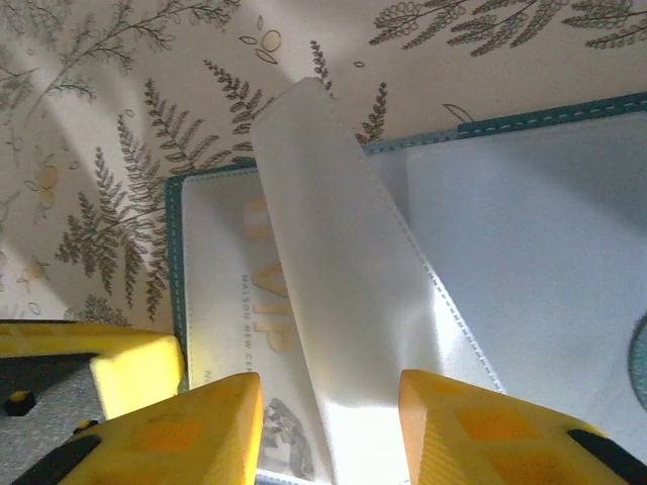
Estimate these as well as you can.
Question: What distance separates the point at (x=176, y=80) from the camera?
Answer: 14.6 centimetres

Question: Camera-wise, the point at (x=226, y=76) or the point at (x=19, y=249), which is closer?
Answer: The point at (x=226, y=76)

Question: the point at (x=50, y=207) further from lens than the point at (x=538, y=284)
(yes/no)
Answer: Yes

